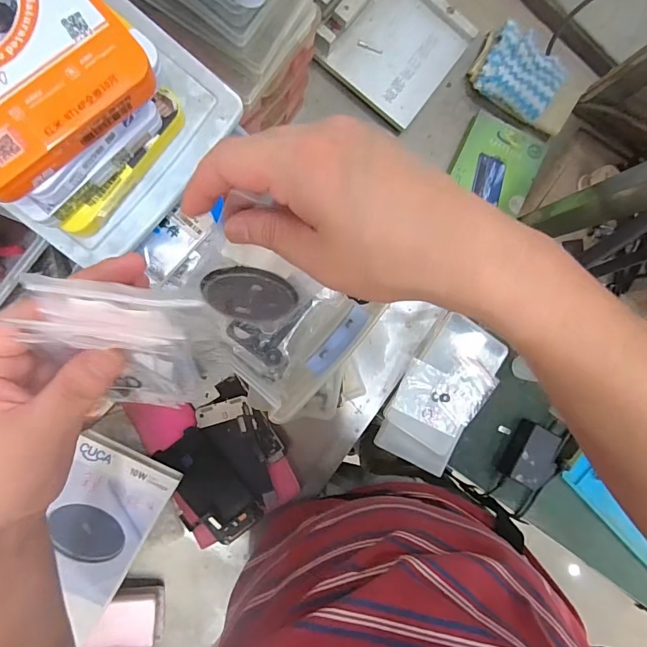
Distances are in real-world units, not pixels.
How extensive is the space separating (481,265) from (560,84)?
0.528m

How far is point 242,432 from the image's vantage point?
0.489 metres

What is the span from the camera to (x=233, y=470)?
0.494 metres

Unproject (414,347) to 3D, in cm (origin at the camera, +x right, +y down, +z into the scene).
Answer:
(12.3, 3.3, 54.9)

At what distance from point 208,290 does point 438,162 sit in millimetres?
430

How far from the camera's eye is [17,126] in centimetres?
18.4

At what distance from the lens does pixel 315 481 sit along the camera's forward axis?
1.716ft

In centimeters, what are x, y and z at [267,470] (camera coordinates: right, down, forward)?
(-6.8, 17.9, 49.3)

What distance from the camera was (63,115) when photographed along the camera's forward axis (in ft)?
0.614

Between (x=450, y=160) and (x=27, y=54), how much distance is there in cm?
48.7

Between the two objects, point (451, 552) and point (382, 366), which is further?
point (382, 366)

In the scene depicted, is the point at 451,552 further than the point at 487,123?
No

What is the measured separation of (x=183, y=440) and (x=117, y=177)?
332mm

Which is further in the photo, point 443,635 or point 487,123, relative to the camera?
point 487,123

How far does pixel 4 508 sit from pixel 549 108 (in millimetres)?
686

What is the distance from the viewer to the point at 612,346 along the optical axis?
16.1 centimetres

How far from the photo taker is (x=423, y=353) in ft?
1.751

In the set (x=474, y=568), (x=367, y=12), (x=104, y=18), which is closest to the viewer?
(x=104, y=18)

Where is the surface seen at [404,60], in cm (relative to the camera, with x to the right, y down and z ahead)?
(10.4, -33.5, 52.0)

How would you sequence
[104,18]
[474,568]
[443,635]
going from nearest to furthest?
[104,18]
[443,635]
[474,568]

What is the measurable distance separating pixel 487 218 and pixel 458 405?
419 mm

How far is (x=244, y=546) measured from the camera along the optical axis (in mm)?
520

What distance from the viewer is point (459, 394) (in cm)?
53.8
